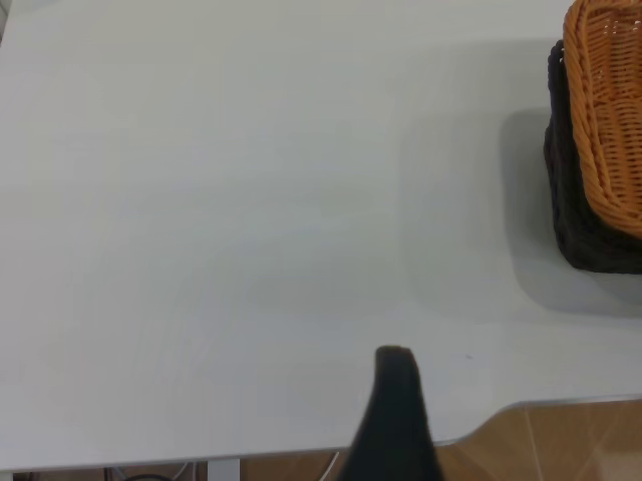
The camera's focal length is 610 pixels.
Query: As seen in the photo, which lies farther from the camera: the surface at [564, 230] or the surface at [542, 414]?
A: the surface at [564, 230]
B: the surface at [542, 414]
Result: B
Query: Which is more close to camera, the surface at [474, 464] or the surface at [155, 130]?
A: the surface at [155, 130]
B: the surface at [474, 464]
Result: A
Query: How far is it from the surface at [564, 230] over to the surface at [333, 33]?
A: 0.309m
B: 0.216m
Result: A
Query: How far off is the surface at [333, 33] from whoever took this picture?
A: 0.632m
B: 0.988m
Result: A
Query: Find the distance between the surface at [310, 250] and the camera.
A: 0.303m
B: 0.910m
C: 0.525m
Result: C
